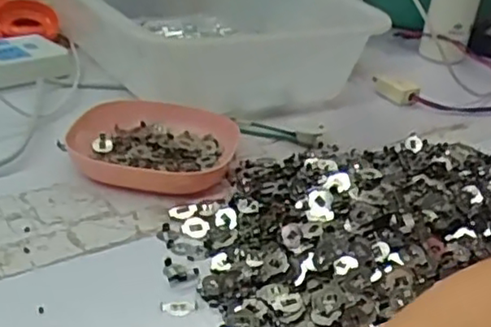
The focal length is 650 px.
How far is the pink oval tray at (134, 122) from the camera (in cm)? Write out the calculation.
Opposite edges: (66, 133), (233, 160)
Real span: about 14.5 cm
Span in the image = sqrt((233 - 66)^2 + (160 - 133)^2) = 169 px
Depth = focal length * real span / span in the image = 650 * 14.5 / 169 = 55.8 cm
